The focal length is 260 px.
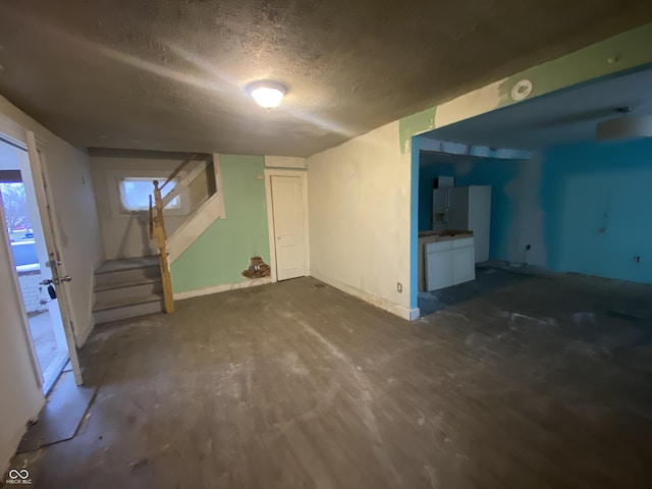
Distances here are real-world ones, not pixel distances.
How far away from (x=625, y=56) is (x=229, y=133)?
11.2 ft

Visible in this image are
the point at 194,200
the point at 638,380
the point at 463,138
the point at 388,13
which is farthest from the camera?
the point at 194,200

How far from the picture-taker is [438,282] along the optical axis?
428cm

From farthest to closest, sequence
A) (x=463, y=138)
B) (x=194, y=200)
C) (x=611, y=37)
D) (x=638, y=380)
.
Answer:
(x=194, y=200) > (x=463, y=138) > (x=638, y=380) > (x=611, y=37)

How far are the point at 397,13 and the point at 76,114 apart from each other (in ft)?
9.55

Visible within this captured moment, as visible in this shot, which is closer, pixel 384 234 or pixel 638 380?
pixel 638 380

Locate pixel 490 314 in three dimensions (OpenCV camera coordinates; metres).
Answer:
(2.05, 0.87, 3.26)

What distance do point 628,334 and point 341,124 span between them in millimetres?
3731

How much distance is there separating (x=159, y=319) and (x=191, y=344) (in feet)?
3.42

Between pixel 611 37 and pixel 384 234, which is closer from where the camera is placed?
pixel 611 37

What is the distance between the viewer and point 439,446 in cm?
155

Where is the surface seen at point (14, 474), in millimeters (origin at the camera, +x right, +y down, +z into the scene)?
(-1764, 1302, 1483)

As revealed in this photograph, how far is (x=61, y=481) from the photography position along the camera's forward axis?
1.43 metres

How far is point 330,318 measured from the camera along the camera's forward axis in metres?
3.37

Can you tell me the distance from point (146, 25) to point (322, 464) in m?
2.48

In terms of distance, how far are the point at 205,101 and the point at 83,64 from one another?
30.9 inches

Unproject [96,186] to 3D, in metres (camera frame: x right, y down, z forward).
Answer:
(-3.90, -0.98, 4.44)

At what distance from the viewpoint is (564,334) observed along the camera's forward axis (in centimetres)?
272

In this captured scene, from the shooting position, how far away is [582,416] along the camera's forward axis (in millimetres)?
1718

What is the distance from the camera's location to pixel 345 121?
9.71ft

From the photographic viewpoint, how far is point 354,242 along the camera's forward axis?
4055 mm

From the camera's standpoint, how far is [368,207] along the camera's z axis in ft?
12.1

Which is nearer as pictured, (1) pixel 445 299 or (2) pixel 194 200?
(1) pixel 445 299
